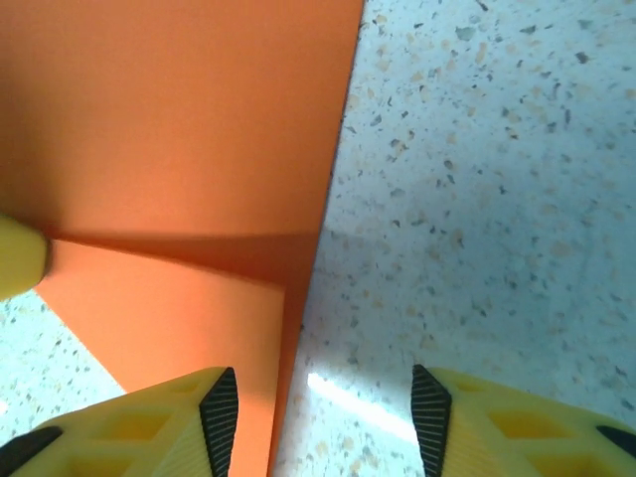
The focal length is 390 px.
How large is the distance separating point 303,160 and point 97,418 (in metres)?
0.079

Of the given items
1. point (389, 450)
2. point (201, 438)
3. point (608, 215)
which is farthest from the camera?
point (389, 450)

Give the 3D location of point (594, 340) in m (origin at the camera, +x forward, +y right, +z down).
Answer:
(0.094, 0.067, 0.024)

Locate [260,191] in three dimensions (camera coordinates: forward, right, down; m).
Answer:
(0.116, -0.018, -0.015)

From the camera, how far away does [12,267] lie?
0.313 ft

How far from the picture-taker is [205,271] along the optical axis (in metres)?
0.122

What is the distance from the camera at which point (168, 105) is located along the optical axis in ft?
0.393

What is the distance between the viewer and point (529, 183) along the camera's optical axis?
96 millimetres

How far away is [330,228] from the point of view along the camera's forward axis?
11.4 centimetres

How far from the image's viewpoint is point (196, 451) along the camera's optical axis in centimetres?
6.7

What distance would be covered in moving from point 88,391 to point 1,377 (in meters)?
0.050

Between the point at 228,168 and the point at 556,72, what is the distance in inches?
3.55

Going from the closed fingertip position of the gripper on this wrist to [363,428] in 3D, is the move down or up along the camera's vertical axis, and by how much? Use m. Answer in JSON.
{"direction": "down", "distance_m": 0.021}

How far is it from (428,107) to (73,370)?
0.530ft

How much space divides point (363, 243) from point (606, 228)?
0.194 feet

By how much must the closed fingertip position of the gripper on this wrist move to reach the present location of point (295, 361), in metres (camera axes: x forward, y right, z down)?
(0.028, -0.009, 0.002)

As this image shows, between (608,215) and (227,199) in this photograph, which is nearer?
(608,215)

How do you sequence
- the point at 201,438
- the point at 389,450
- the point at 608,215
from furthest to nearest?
the point at 389,450 > the point at 608,215 > the point at 201,438

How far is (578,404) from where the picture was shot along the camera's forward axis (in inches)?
3.80

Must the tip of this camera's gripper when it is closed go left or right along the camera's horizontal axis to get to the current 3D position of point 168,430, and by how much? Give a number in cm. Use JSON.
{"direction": "left", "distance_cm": 2.6}

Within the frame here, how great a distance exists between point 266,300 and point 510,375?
0.232ft

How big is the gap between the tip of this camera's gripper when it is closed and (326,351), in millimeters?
24

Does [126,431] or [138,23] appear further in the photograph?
[138,23]

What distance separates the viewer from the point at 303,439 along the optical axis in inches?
4.81

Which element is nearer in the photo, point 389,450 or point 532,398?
point 532,398

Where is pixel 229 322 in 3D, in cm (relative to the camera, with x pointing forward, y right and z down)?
(12.3, -2.9, 2.5)

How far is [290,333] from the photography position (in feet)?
0.393
